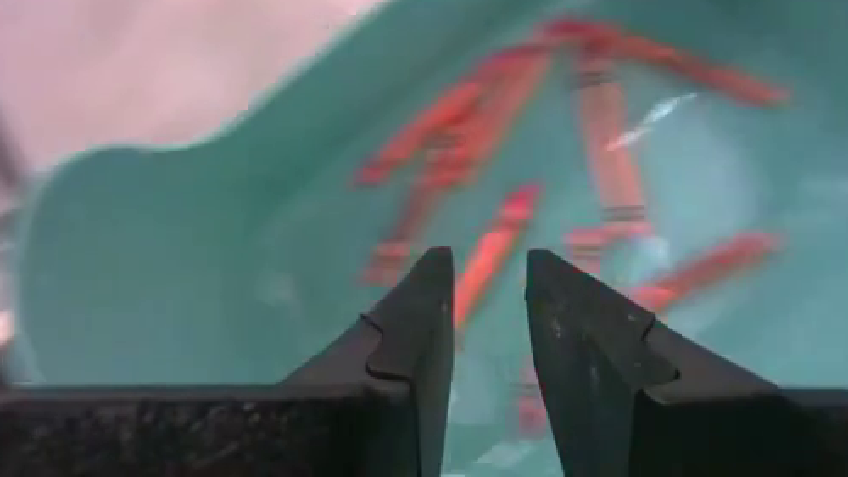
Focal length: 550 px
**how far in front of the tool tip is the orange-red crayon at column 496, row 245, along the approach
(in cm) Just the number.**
12.2

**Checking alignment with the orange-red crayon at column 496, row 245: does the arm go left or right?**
right

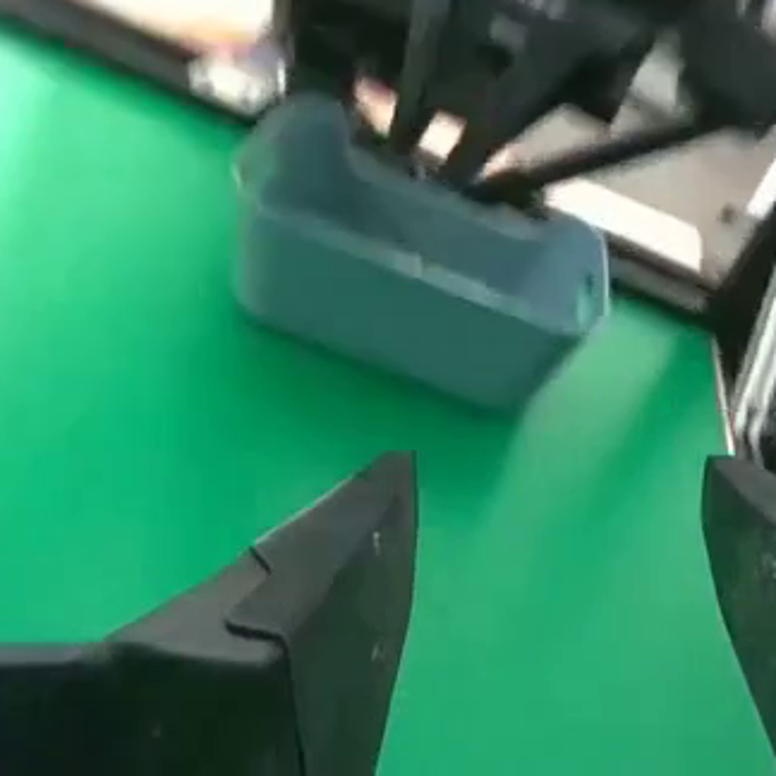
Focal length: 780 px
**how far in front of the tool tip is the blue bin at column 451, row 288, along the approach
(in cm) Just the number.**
27.1

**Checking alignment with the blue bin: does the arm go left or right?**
left

